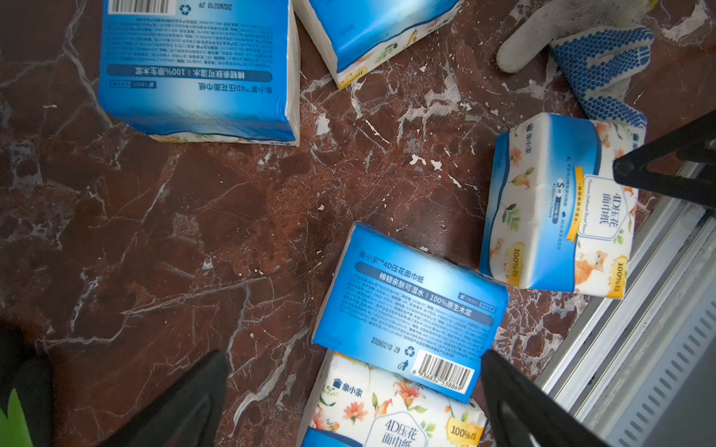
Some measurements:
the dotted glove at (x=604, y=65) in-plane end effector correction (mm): right by 246 and up by 106
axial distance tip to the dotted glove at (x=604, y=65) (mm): 225
